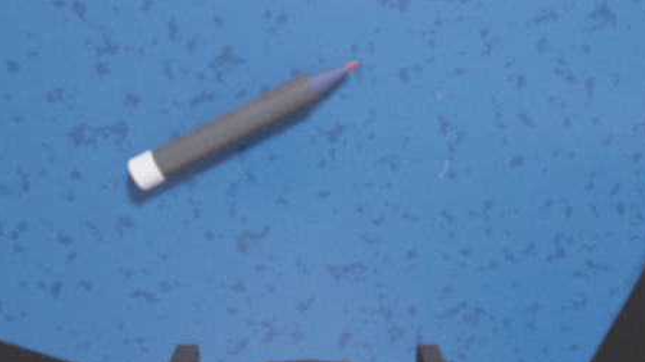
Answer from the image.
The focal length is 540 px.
What's the distance to the marker from the camera position?
A: 22.3 inches B: 12.0 inches C: 6.4 inches
B
Give me the fingertip distance to the spot at pixel <292, 188>.
A: 10.1 inches B: 4.1 inches C: 6.5 inches
C
In the tool frame, what's the up-or-down component of the offset to the marker from the tool axis?
A: up: 2.3 inches B: down: 2.3 inches
A
For the next grasp on the marker, shift left or shift right?
A: left B: right
A
